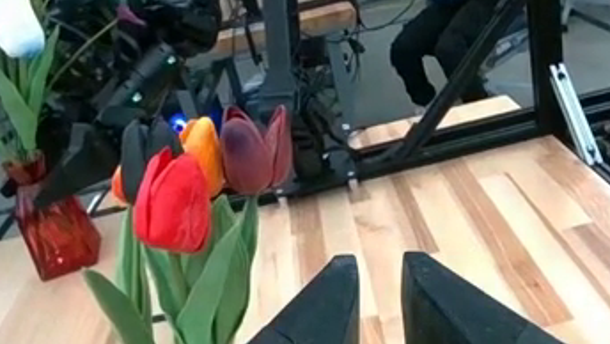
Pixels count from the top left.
<question>Work out how far left or right the green leaf at (133,330) is from the claw. No need to be exact.</question>
<answer>Left by 11 cm.</answer>
<question>Relative to the gripper, where exactly is the white tulip at (15,25): left/right, above/below, ahead/behind? No need to be exact.</question>
<answer>Left by 24 cm, then up by 2 cm, then forward by 32 cm.</answer>
<question>What is the remaining forward travel for the fingers to reach the green leaf at (133,330)? No need to be exact.</question>
<answer>Around 15 cm.</answer>
